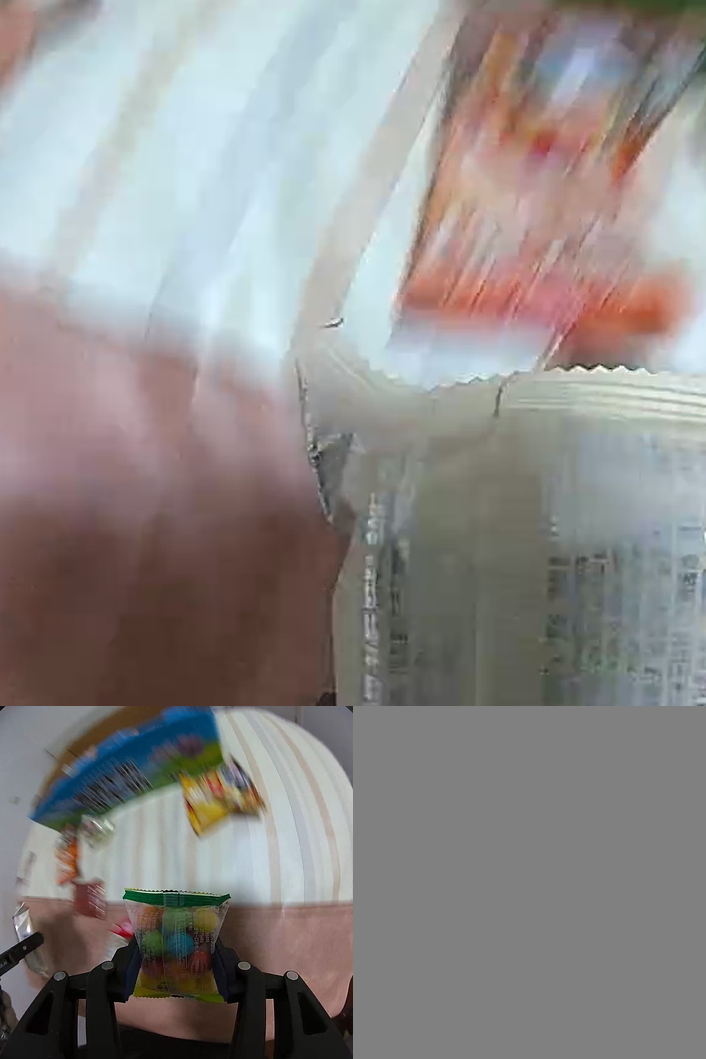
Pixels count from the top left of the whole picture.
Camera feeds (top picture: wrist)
Camera distance of the spot at pixel (358,334)? Roughly 216 mm
Could you tell me how far apart the white cookie packet at (552,693) and the spot at pixel (419,577) really are? Roughly 20 mm
What depth does the camera see the spot at pixel (419,577) at? Roughly 85 mm
Which is at a greater distance from the camera, the spot at pixel (256,676) or the white cookie packet at (552,693)? The spot at pixel (256,676)
Say whether the spot at pixel (30,700) sits closer to the lens than the spot at pixel (638,661) does. No
What's the distance to the spot at pixel (144,514) from the camera position? Roughly 202 mm
How far back from the lens is the spot at pixel (221,288)? Roughly 222 mm
